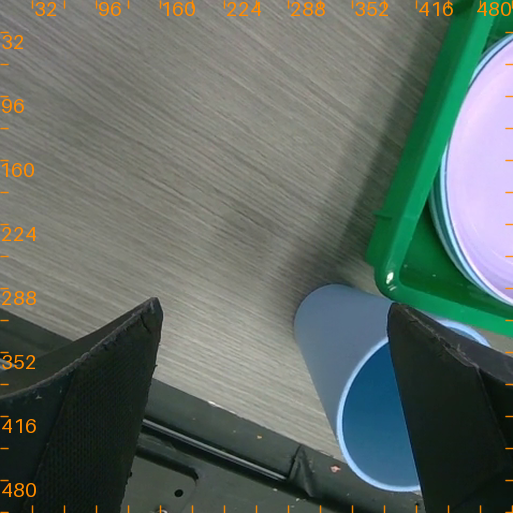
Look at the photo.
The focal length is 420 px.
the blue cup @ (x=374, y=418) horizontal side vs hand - Right.
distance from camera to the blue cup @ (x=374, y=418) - 24.0 centimeters.
